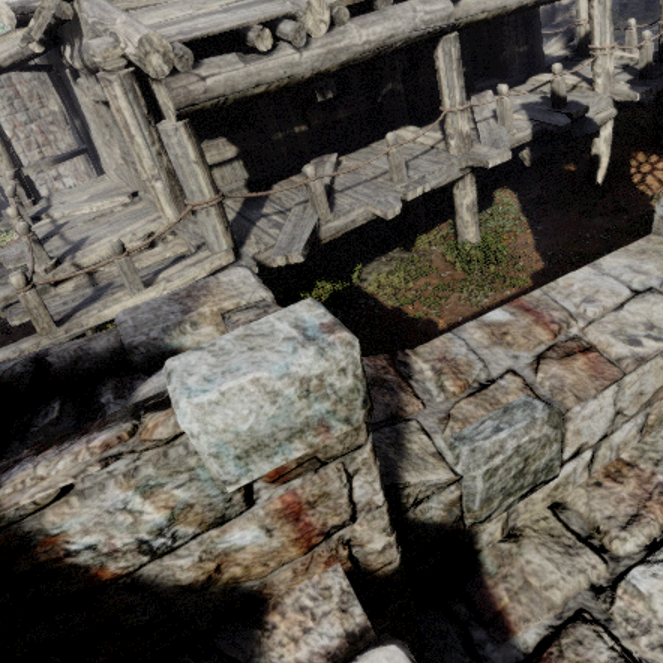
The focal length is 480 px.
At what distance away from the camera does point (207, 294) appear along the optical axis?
224 cm

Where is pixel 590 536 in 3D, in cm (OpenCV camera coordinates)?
(154, 122, 266)

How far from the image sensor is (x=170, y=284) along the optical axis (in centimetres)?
660

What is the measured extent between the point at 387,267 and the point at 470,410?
799 centimetres

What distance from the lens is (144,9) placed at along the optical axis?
23.6 feet

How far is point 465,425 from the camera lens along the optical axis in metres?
2.45

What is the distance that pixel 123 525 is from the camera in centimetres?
119

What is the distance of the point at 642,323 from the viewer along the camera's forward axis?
2751mm

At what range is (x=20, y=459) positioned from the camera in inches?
46.9

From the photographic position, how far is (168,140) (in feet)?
20.9

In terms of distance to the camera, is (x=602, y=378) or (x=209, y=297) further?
(x=602, y=378)

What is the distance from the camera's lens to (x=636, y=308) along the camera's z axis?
283 centimetres

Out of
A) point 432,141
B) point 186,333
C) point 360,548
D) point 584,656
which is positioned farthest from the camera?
point 432,141

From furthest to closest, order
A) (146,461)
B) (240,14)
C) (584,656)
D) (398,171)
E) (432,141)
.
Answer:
(432,141)
(398,171)
(240,14)
(584,656)
(146,461)

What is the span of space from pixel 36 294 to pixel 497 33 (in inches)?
427

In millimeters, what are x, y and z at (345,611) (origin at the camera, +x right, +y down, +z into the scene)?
(51, 932, 1544)

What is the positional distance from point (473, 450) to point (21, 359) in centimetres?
205

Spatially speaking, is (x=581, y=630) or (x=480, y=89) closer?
(x=581, y=630)

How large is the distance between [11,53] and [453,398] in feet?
40.2

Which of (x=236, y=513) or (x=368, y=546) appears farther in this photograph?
(x=368, y=546)

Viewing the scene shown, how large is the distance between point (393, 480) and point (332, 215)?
19.8 feet

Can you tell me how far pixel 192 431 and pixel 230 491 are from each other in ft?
0.76

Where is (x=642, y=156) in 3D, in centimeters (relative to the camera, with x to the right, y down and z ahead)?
(773, -430, 1151)
